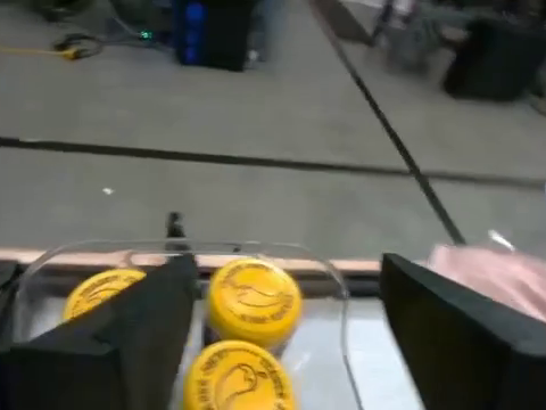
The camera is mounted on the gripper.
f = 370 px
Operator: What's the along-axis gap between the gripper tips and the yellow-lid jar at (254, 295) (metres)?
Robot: 0.071 metres
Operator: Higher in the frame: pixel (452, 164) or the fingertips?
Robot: pixel (452, 164)
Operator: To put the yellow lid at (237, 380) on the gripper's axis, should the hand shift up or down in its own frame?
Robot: down
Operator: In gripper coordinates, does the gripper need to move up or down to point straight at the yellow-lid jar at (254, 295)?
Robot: down
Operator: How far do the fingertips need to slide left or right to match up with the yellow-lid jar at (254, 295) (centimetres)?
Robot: left 1.3 centimetres
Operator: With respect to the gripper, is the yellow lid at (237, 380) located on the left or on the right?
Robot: left
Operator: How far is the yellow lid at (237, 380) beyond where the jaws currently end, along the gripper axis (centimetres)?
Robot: 2.9 centimetres
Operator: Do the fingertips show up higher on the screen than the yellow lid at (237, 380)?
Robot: yes
